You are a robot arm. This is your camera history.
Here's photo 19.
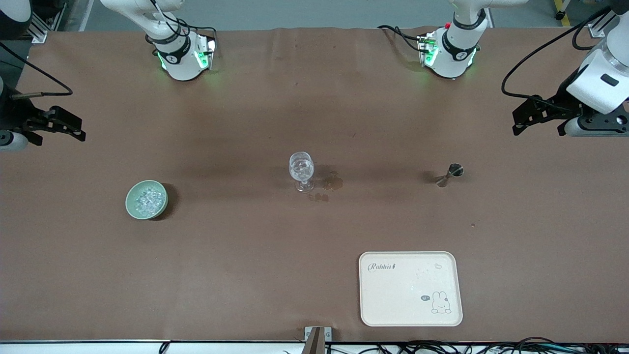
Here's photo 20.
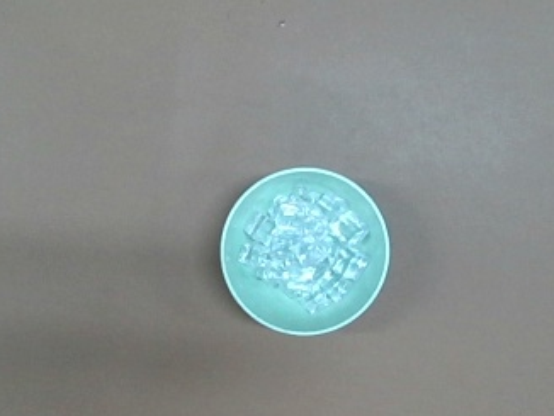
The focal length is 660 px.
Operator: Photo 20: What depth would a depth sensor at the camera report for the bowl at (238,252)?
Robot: 55.4 centimetres
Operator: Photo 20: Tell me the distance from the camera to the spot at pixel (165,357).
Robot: 58.6 centimetres
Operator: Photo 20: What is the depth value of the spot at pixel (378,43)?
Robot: 56.6 centimetres
